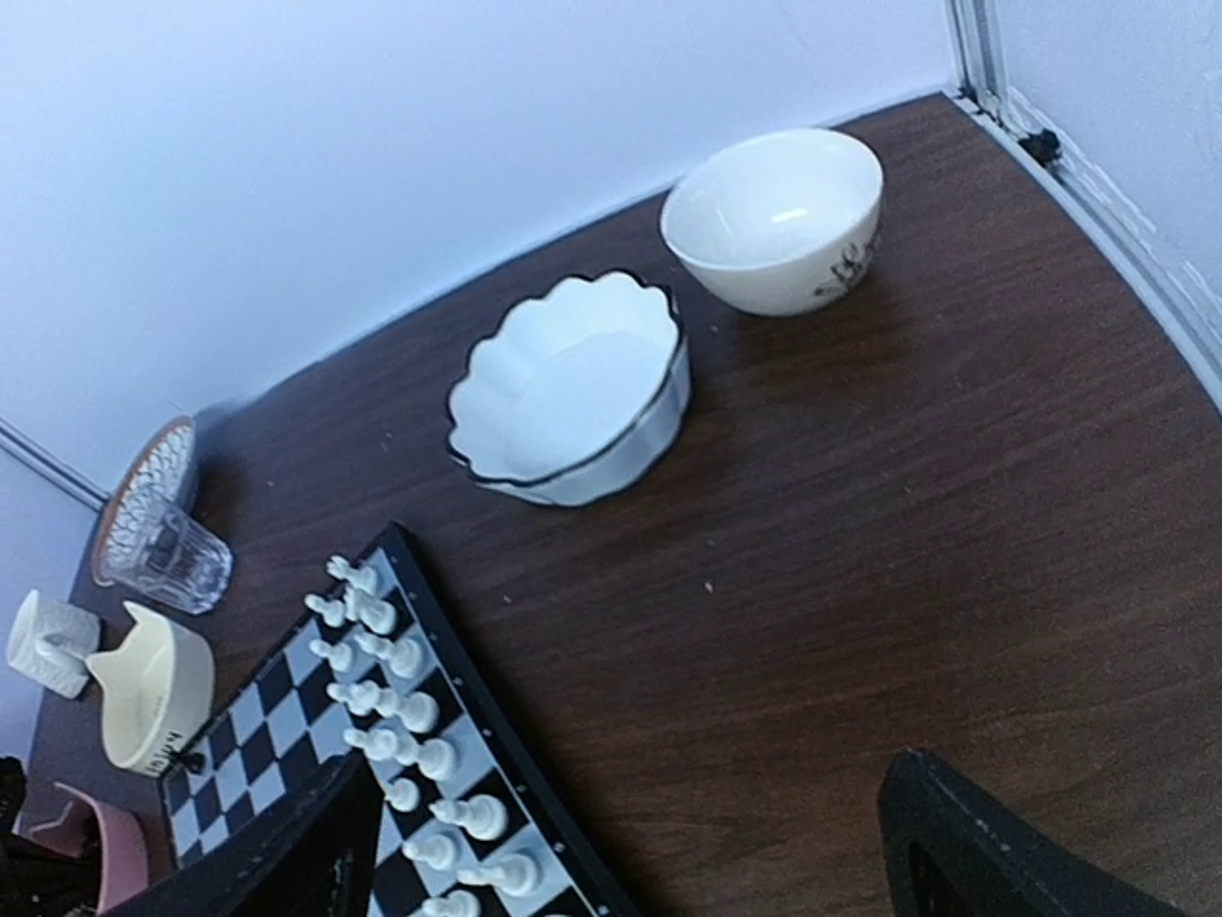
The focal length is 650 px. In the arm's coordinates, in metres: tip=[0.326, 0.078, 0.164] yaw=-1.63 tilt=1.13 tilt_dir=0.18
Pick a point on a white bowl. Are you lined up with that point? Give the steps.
White bowl: pixel (770, 224)
Spot straight below the gripper: (817, 834)
Error right in the image: about 0.035 m, ignoring height (the point only appears left of the landing spot because of the viewpoint)
Error up in the image: about 0.306 m
Image right, in the arm's axes = (cos(yaw), sin(yaw)) = (cos(-1.63), sin(-1.63)) = (-0.059, -0.998)
Image up, in the arm's axes = (-sin(yaw), cos(yaw)) = (0.998, -0.059)
Move = error right * image right + error up * image up = 0.035 * (-0.059, -0.998) + 0.306 * (0.998, -0.059) = (0.303, -0.053) m
Target = tip + move = (0.326, 0.078) + (0.303, -0.053) = (0.629, 0.025) m
Length of the move = sqrt(0.303^2 + (-0.053)^2) = 0.308 m
Lined up (within 0.02 m)? 0.308 >= 0.02, so no
